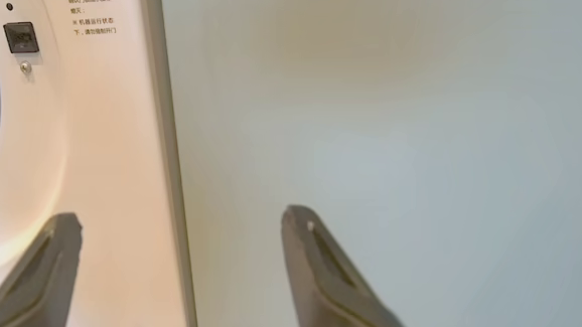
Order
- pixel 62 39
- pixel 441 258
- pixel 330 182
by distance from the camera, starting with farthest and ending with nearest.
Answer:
pixel 441 258, pixel 330 182, pixel 62 39

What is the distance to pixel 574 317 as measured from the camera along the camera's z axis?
436mm

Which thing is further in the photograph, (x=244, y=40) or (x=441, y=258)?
(x=441, y=258)

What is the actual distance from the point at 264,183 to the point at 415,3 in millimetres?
154

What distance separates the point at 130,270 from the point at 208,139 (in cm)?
15.8

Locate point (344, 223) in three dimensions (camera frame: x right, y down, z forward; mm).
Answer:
(38, 45, 386)

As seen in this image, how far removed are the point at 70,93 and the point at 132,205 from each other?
10.4cm

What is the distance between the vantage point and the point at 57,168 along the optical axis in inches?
14.43

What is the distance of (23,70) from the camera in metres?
0.332

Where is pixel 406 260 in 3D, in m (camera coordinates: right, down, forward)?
(0.085, 0.074, 0.406)

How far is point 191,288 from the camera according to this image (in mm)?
447

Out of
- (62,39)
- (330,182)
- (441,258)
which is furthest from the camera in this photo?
(441,258)

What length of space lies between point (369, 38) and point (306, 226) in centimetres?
22.9

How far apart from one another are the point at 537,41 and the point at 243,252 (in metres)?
0.245

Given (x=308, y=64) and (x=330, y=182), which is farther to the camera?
(x=330, y=182)

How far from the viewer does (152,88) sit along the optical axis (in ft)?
1.065

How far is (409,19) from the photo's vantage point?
0.993ft

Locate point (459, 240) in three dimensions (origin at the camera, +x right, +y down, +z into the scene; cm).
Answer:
(12.0, 5.7, 39.4)

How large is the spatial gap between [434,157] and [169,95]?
18.4 centimetres

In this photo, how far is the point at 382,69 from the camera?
319mm

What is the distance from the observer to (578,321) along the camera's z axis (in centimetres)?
43.8

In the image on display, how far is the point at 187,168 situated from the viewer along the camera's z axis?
35.9 cm
